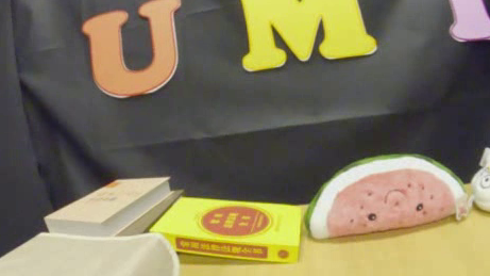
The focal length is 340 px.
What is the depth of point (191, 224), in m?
0.587
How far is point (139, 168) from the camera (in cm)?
98.6
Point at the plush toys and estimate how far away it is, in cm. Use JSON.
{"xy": [428, 189], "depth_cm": 54.4}
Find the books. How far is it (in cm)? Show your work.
Location: (184, 215)
Edges: (153, 224), (301, 235)
Apparent span = sqrt((301 - 153)^2 + (235 - 224)^2) = 148 px
Real span ≈ 25.7 cm
Distance = focal length * real span / apparent span = 340 * 25.7 / 148 = 59.0 cm
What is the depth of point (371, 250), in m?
0.510
